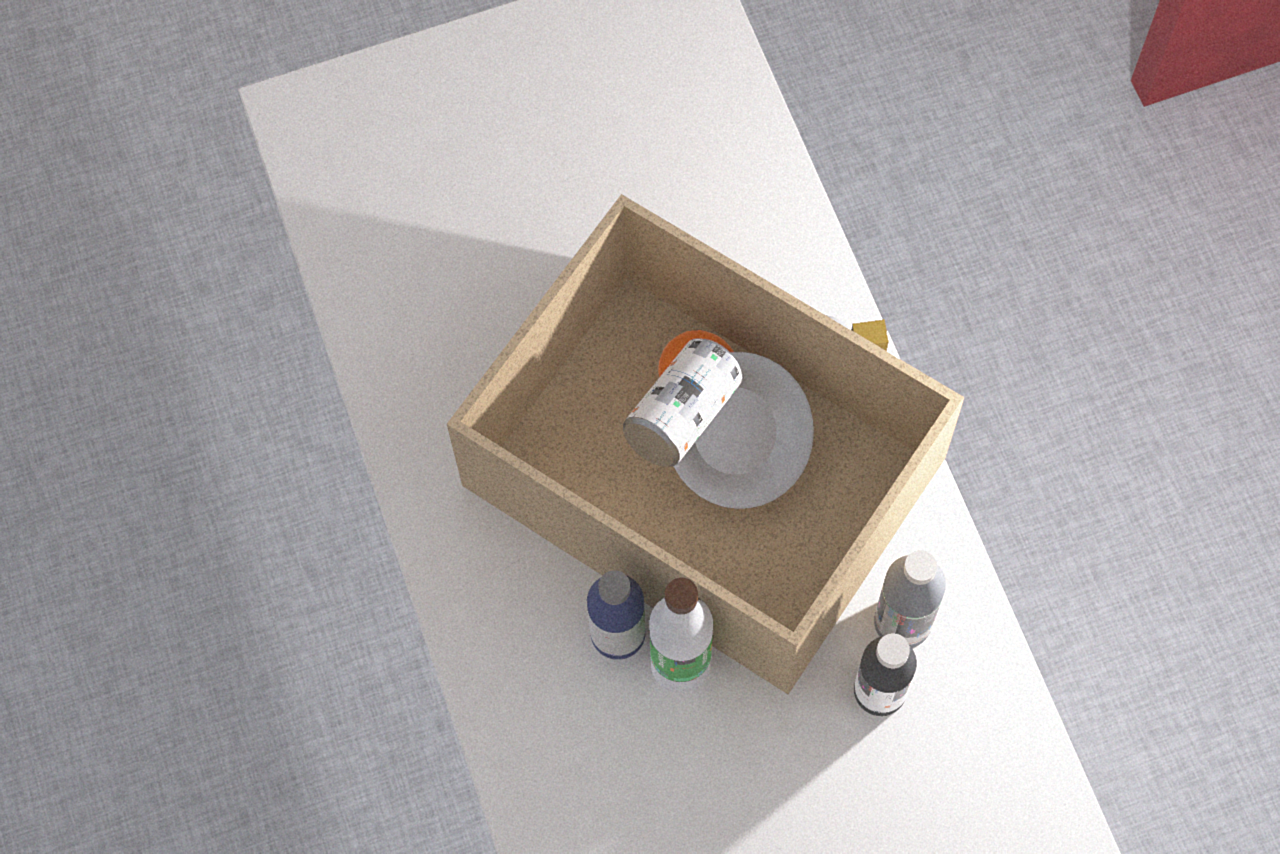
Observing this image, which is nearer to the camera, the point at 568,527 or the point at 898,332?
the point at 568,527

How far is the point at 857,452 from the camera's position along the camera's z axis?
230.8 cm

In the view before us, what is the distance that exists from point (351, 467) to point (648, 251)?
974mm

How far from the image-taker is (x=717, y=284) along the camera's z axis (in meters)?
2.254

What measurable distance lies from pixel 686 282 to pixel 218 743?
3.579ft

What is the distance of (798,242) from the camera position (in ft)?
7.884

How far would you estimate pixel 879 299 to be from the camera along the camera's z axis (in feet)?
10.581

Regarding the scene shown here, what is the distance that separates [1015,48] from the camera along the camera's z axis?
3380 mm

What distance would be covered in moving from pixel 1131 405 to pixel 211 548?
131.0 cm

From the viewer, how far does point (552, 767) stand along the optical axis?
219.1 centimetres

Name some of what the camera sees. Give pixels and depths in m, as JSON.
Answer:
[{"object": "bottle", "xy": [910, 597], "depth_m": 2.104}]

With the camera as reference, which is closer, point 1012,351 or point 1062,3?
point 1012,351

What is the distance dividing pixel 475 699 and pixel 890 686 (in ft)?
1.366

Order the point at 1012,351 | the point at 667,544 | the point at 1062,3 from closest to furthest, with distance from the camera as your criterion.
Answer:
the point at 667,544 → the point at 1012,351 → the point at 1062,3

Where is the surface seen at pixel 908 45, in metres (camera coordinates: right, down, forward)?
(0.408, -0.580, 3.384)

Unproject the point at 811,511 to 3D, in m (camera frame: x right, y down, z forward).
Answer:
(0.176, 0.087, 2.284)

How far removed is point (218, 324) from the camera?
126.99 inches

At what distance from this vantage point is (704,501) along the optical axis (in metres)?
2.290
